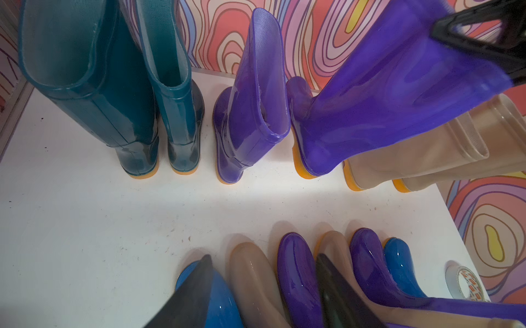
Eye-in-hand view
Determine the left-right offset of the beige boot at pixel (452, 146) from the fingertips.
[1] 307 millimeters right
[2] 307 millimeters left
[1]
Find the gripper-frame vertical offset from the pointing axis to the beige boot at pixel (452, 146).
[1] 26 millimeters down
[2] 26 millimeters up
[1]
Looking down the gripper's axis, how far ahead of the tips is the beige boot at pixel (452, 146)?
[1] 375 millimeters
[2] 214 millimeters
[2]
